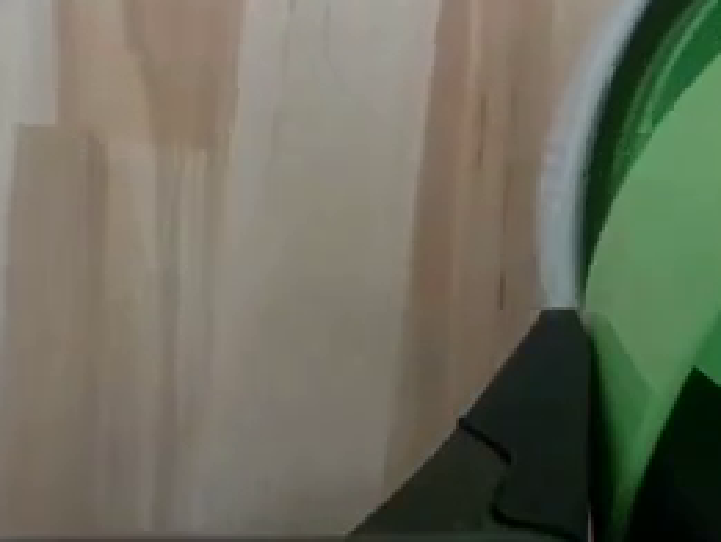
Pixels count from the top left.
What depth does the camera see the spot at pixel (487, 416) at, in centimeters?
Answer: 7.8 cm
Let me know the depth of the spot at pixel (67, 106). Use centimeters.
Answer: 20.4 cm
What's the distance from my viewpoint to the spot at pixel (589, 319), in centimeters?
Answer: 10.0 cm
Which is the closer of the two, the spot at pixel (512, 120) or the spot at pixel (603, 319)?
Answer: the spot at pixel (603, 319)
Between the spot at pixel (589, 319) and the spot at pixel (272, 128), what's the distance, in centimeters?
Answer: 12.5 cm
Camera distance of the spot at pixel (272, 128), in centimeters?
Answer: 21.0 cm
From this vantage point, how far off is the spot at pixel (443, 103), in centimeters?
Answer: 21.3 cm
